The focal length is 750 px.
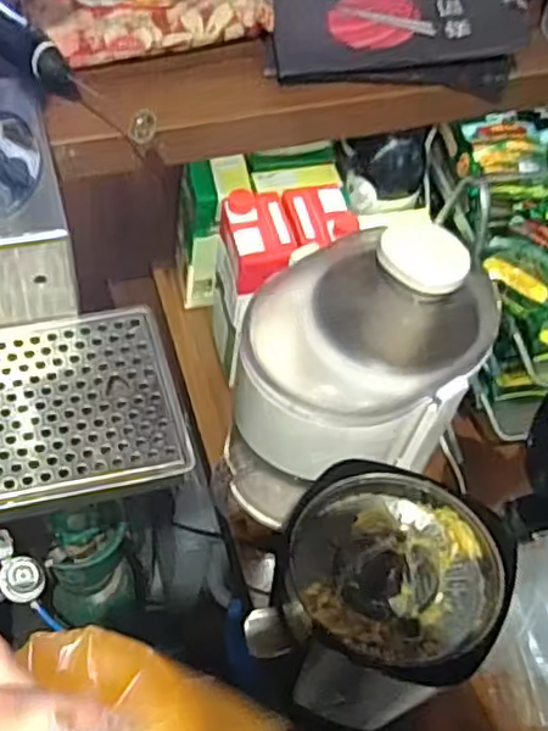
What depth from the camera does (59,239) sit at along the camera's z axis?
0.559m

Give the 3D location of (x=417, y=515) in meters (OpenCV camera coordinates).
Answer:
(0.112, 0.122, 0.610)

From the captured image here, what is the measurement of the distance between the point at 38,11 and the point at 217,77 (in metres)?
0.154

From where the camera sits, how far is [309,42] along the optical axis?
0.709 m

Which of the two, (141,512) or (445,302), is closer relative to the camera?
(445,302)

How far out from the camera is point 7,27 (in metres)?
0.640

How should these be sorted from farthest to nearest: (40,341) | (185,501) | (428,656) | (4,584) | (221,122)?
(185,501) > (4,584) > (221,122) > (40,341) > (428,656)

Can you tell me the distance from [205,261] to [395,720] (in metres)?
0.542

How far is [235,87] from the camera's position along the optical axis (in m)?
0.696

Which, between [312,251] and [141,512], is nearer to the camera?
[312,251]

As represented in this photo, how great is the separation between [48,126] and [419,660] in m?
0.502

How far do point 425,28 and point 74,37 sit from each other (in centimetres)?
28.5

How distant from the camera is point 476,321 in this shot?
71.0 cm

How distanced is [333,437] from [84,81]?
36.0 centimetres

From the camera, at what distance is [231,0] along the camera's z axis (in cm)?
68.9

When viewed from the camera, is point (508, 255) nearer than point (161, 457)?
No

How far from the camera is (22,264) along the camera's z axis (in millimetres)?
562

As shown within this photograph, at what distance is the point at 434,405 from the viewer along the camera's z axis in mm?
665

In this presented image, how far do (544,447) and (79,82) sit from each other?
0.459 metres

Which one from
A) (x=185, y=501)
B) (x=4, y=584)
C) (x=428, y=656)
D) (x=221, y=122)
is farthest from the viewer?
(x=185, y=501)

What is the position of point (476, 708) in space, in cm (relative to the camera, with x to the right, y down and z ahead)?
(19.3, 32.6, 70.0)

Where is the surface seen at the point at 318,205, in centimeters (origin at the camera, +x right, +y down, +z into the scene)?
(3.9, -15.3, 82.2)

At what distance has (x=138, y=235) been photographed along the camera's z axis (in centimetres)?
99.2
